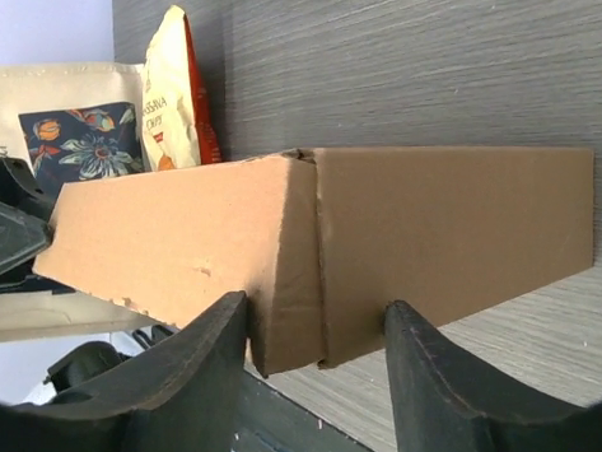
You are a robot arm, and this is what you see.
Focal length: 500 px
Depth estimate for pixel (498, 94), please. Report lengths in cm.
28.1 cm

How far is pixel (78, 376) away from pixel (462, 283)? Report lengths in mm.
498 mm

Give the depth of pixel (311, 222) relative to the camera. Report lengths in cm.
13.2 cm

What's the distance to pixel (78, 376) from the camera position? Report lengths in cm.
54.4 cm

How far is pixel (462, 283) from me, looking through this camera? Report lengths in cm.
17.1 cm

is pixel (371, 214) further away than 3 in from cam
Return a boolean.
True

